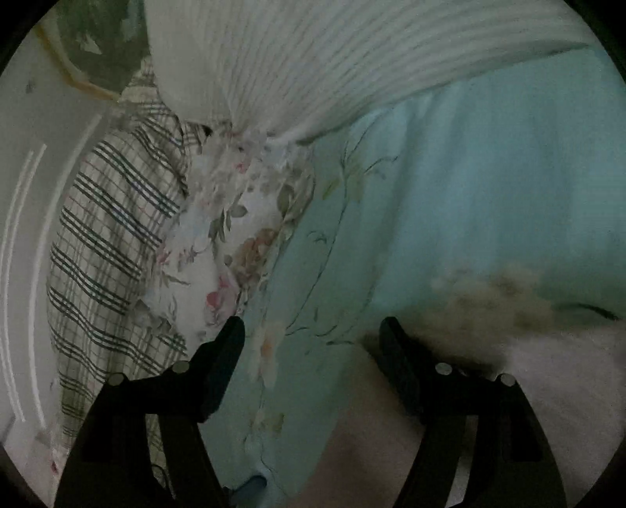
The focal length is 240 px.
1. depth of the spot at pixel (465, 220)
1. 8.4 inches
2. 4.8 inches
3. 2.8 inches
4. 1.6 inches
2.
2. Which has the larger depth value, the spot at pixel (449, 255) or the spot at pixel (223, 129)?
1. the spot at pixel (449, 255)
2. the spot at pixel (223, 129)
2.
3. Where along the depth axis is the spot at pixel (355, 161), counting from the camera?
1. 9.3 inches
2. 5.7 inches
1.
